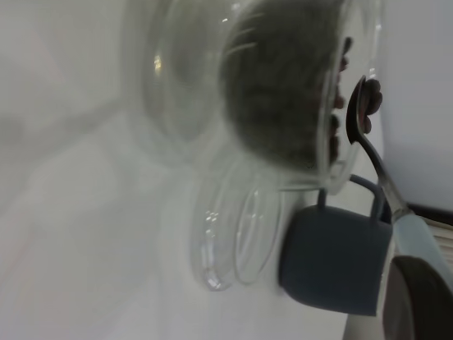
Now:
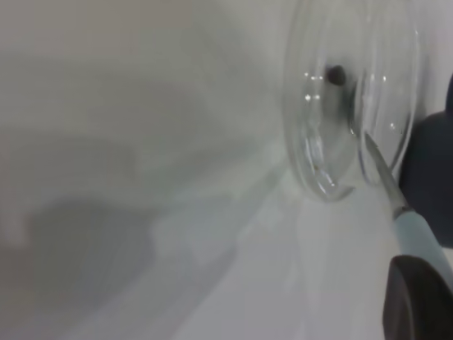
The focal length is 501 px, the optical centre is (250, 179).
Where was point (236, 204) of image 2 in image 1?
[150, 328]
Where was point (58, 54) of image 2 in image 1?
[61, 291]
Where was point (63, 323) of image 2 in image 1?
out of view
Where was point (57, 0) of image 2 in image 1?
[63, 267]
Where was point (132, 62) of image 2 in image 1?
[95, 277]
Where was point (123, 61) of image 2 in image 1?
[91, 279]
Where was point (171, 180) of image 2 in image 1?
[112, 330]
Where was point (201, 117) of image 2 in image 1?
[131, 288]
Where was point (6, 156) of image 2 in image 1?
out of view
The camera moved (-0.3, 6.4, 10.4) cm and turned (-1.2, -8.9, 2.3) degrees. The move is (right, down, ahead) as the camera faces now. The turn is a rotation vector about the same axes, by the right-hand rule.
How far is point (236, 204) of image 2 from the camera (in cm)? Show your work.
Match in image 1: (150, 328)
Lens distortion: small
With the camera's turn undone = (150, 328) rotated by (1.2, 8.9, -2.3) degrees = (235, 316)
Disparity in y = 316 - 204 = 112 px
Pixels from centre = 316 - 179 = 137 px
Depth = (focal length · move down - pixels from centre · move ahead) / disparity = (501 · 6.4 - 137 · 10.4) / 112 = (3206.4 - 1424.8) / 112 = 1781.6 / 112 = 15.9 cm
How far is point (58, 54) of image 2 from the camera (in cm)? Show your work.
Match in image 1: (61, 291)
Lens distortion: small
With the camera's turn undone = (61, 291) rotated by (1.2, 8.9, -2.3) degrees = (150, 281)
Disparity in y = 281 - 54 = 227 px
Pixels from centre = 281 - 179 = 102 px
Depth = (focal length · move down - pixels from centre · move ahead) / disparity = (501 · 6.4 - 102 · 10.4) / 227 = (3206.4 - 1060.8) / 227 = 2145.6 / 227 = 9.5 cm
